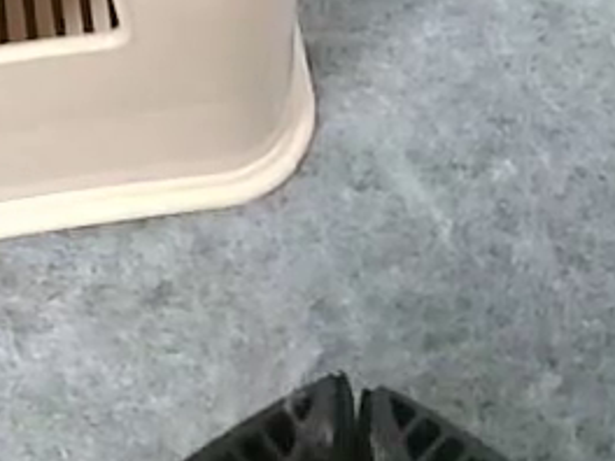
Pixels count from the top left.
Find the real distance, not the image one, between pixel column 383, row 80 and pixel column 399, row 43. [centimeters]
It comes to 0.8 cm.
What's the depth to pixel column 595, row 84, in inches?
That's 7.5 in.
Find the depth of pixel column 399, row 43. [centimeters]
It's roughly 19.3 cm from the lens.
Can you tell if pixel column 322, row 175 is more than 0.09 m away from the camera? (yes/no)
Yes.
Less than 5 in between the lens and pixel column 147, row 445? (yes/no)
No.
